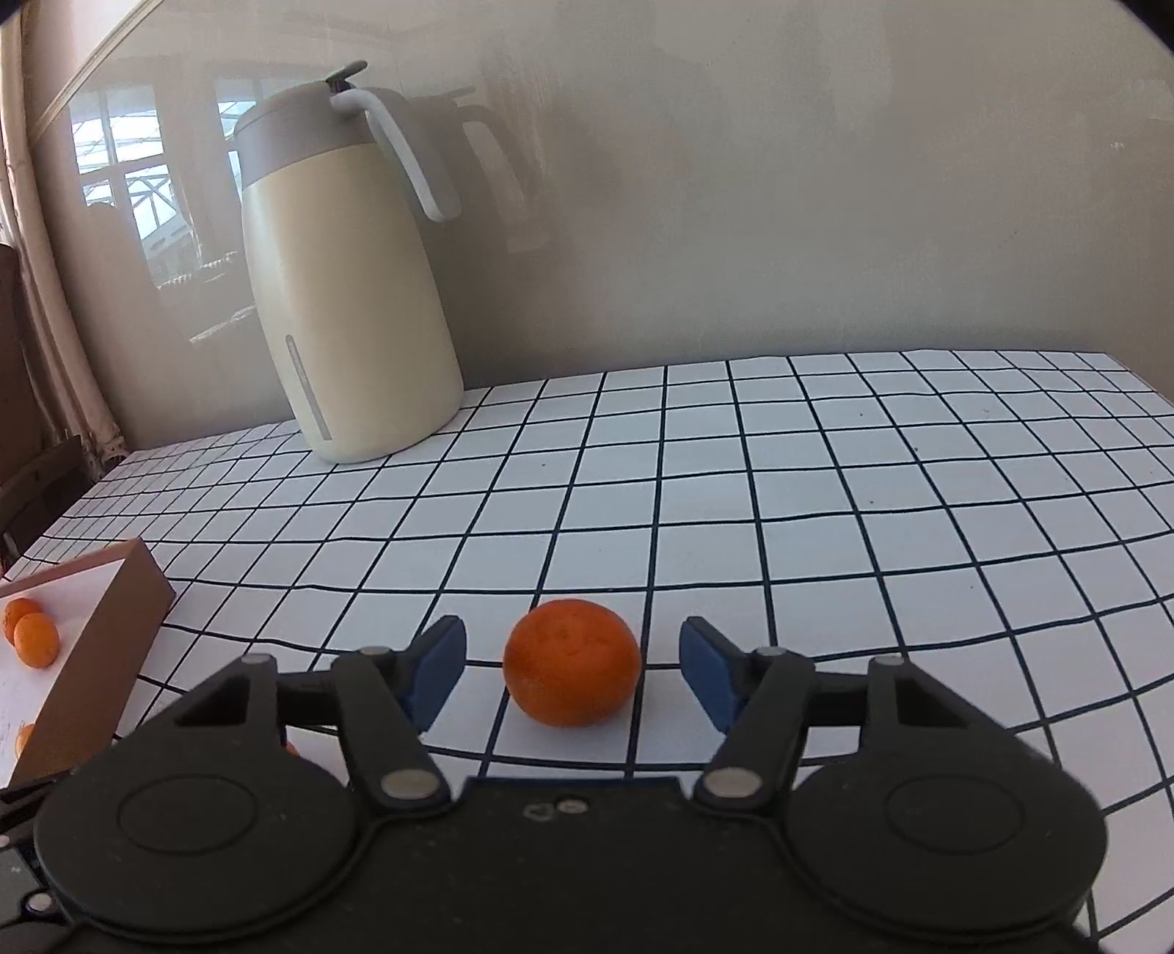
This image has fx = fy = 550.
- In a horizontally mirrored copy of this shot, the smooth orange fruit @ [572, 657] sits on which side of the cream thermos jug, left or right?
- left
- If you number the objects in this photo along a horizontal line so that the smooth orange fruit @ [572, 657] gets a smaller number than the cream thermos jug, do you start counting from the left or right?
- right
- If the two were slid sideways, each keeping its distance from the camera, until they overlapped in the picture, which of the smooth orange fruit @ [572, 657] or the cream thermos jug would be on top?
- the smooth orange fruit
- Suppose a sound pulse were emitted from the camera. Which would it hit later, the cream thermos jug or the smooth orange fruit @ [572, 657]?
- the cream thermos jug
